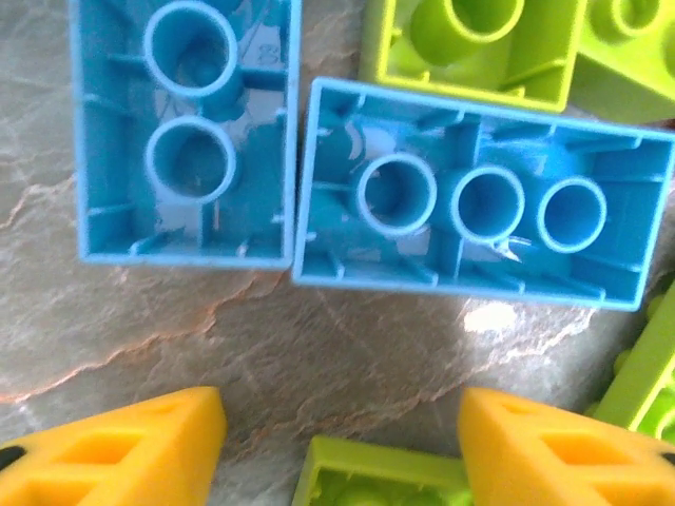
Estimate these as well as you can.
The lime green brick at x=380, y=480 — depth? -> About 9.0 centimetres from the camera.
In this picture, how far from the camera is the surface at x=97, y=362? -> The camera is 8.8 centimetres from the surface at x=97, y=362.
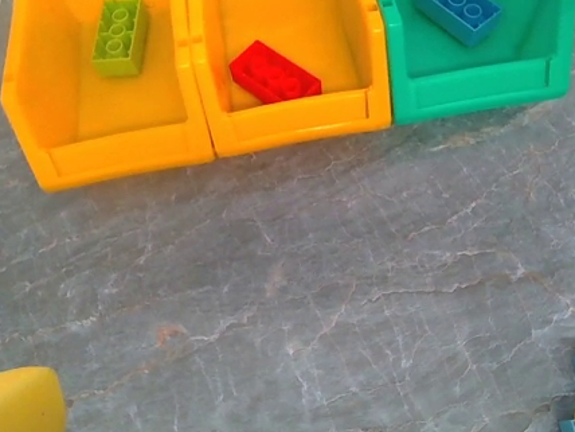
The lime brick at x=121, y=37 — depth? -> About 41.0 centimetres from the camera.
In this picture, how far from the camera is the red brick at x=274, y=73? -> The camera is 38.5 centimetres from the red brick at x=274, y=73.
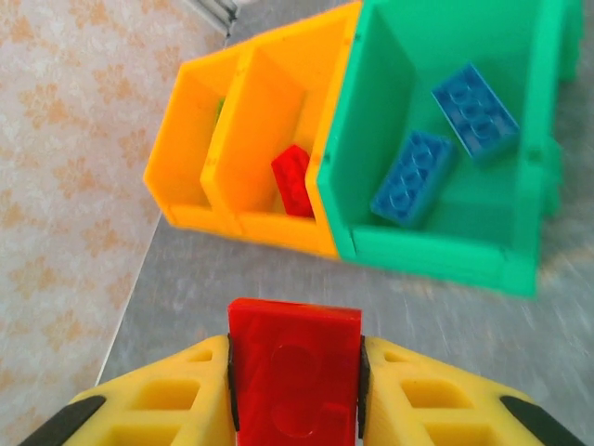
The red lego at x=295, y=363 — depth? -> About 8.4 centimetres from the camera.
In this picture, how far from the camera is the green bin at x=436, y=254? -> The camera is 20.6 centimetres from the green bin at x=436, y=254.
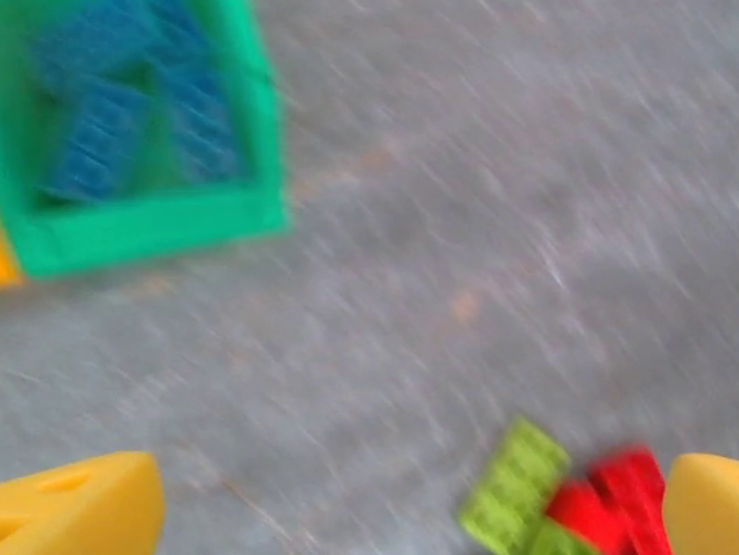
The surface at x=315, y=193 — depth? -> About 34.4 centimetres from the camera.
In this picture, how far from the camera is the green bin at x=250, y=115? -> The camera is 28.0 centimetres from the green bin at x=250, y=115.
